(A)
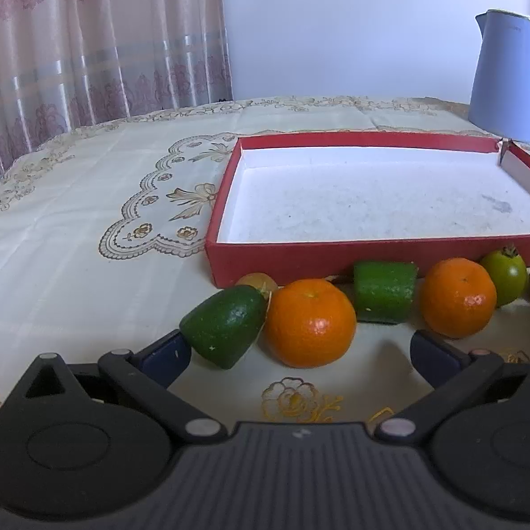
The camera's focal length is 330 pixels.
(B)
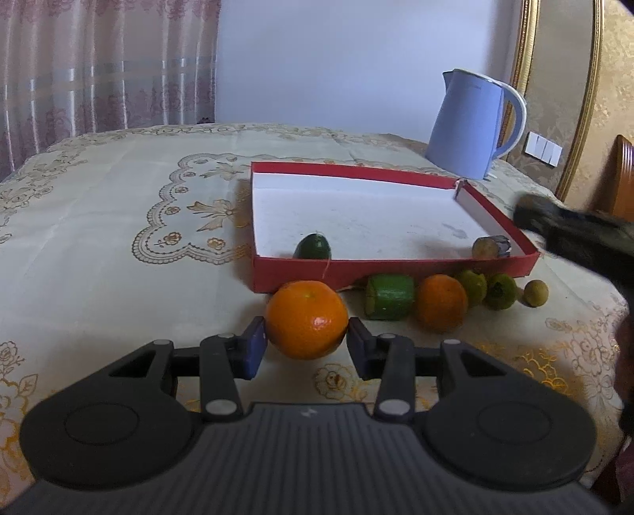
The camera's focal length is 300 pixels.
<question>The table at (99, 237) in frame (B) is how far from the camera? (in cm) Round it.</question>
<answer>About 24 cm.</answer>
